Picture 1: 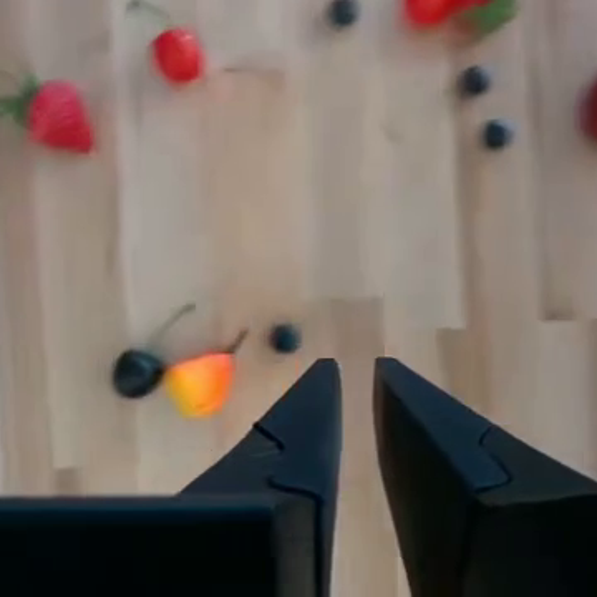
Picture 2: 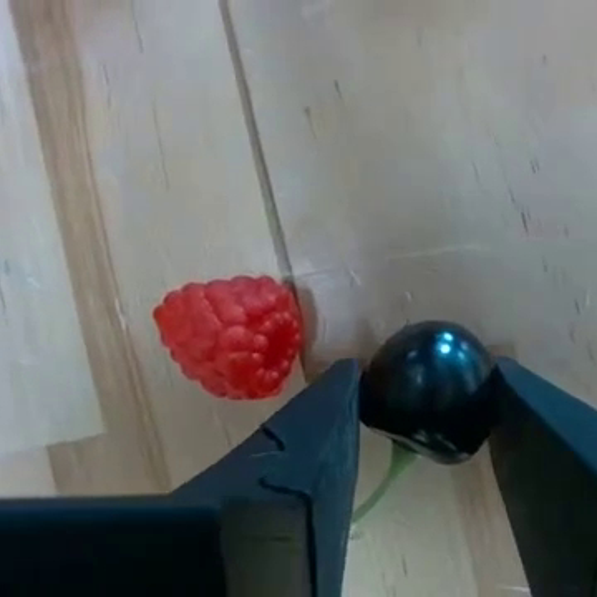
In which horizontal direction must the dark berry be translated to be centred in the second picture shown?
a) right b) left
b
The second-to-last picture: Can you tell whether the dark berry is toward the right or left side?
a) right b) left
b
